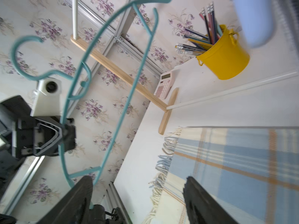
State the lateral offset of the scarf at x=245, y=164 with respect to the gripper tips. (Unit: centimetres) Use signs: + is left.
-20.3
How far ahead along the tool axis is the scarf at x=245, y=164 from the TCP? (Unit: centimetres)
10.6
